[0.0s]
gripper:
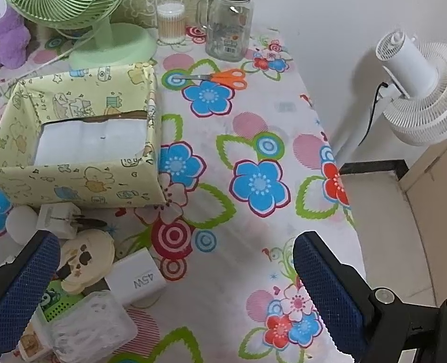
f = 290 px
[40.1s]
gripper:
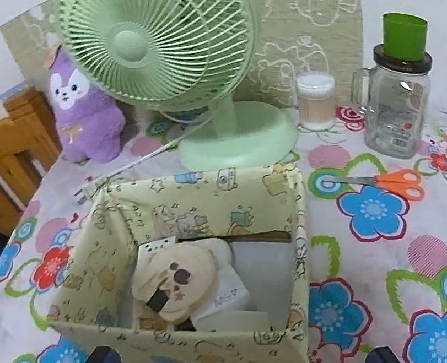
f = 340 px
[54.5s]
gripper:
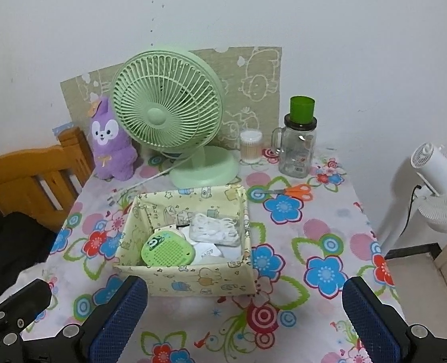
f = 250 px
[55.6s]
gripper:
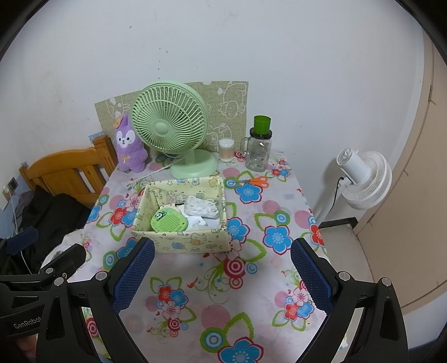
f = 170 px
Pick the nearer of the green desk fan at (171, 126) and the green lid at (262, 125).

green desk fan

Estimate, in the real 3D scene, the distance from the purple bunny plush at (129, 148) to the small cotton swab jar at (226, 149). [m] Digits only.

0.353

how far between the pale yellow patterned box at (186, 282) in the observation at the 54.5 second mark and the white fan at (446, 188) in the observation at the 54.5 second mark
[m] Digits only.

0.727

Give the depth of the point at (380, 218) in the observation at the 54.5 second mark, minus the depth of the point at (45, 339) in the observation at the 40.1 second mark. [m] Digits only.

0.542

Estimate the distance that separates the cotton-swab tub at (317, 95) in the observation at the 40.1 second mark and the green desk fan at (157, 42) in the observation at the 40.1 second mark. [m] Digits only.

0.244

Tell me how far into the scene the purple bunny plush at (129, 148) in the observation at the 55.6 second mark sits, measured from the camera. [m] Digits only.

0.542

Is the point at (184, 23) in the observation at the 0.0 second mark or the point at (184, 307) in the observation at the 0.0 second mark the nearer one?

point at (184, 307) in the observation at the 0.0 second mark

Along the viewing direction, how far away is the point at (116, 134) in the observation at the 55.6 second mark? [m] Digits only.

0.534

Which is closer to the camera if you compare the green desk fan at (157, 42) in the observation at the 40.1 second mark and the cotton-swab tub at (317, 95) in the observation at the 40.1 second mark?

green desk fan

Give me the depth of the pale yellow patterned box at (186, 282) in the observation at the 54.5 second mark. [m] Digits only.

0.319

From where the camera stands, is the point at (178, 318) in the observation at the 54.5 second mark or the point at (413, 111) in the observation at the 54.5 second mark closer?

point at (178, 318) in the observation at the 54.5 second mark

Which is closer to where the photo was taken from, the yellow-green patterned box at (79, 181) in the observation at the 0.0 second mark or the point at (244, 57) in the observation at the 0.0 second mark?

yellow-green patterned box at (79, 181) in the observation at the 0.0 second mark

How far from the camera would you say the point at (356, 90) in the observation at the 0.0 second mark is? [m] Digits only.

0.817

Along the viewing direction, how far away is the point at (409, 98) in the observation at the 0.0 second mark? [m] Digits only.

0.593

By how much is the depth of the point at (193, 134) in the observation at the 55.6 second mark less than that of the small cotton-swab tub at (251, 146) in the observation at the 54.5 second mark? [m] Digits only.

0.187

